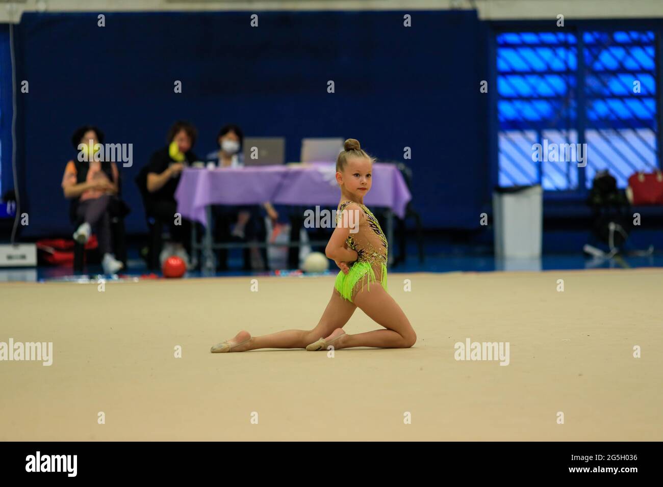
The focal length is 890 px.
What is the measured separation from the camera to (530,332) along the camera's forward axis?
136 inches

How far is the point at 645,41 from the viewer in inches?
414

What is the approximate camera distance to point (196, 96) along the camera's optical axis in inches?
398

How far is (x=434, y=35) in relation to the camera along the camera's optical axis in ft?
33.4

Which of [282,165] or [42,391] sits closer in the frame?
[42,391]

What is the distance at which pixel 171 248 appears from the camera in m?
7.83

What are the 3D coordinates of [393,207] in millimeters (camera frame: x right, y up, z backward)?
(533, 309, -7691)

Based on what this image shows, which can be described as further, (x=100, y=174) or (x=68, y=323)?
(x=100, y=174)

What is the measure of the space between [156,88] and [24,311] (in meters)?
6.00

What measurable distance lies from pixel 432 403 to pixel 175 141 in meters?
5.86

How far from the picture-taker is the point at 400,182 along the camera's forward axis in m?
7.62

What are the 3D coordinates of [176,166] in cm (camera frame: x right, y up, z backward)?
(-131, 65, -756)

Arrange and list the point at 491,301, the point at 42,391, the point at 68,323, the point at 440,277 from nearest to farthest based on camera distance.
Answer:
the point at 42,391 → the point at 68,323 → the point at 491,301 → the point at 440,277

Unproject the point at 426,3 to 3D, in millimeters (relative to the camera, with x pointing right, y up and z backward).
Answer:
(1101, 2778, -10359)

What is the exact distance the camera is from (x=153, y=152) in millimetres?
10023

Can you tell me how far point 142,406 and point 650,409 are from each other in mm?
1221

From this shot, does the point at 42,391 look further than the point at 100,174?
No

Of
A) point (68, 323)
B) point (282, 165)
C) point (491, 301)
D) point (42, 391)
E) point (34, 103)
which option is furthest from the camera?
point (34, 103)

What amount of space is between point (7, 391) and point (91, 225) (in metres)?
5.05

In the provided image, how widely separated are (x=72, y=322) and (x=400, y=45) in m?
6.99

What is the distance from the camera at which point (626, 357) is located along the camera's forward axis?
2844 mm

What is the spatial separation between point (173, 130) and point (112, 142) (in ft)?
8.45

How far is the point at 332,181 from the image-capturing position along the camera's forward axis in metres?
7.41
